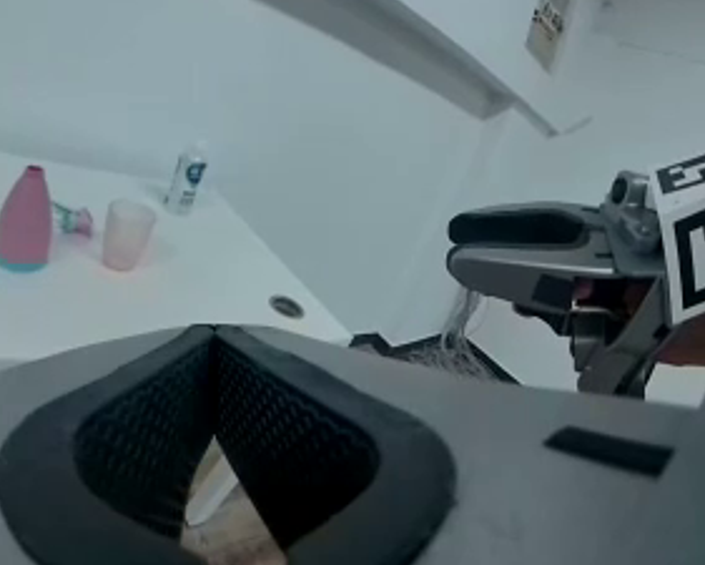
the point at (136, 242) range from camera:
528 mm
Distance (the point at (417, 305), the point at (445, 340)):
550 mm
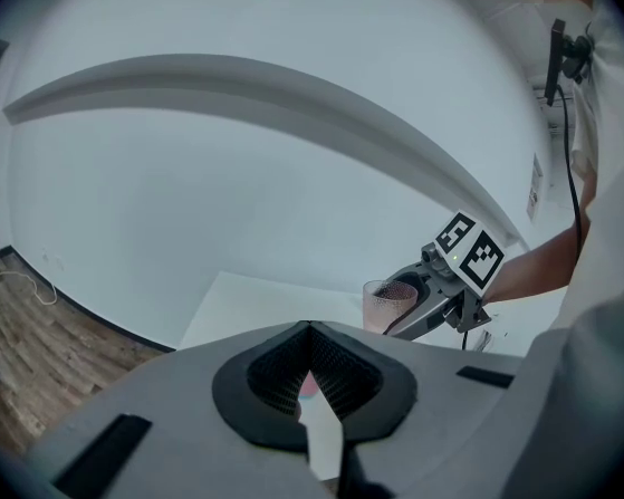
the point at (285, 219) range from camera:
646 mm
Distance (the point at (288, 317), the point at (250, 284)):
207 mm
